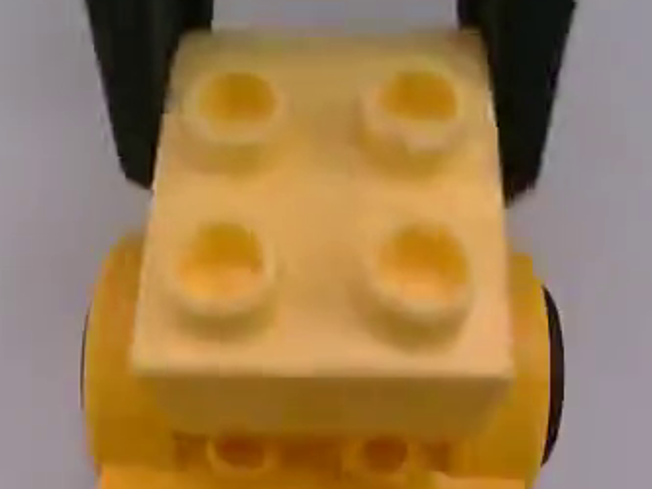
- the spot at x=224, y=439 camera depth (cm): 8.4
- camera range to the spot at x=365, y=358 (cm): 6.2
- spatial distance the spot at x=365, y=358 to the spot at x=651, y=87 (cm): 13.2
- the spot at x=2, y=100 ↔ the spot at x=639, y=360 distance (cm): 13.5
- estimated depth of the spot at x=651, y=87 (cm): 16.9
- the spot at x=639, y=360 z-depth (cm): 12.5
- point-to-point distance the spot at x=224, y=439–the spot at x=292, y=132 (cm): 3.6
- sensor-to-spot at x=2, y=100 distance (cm): 16.2
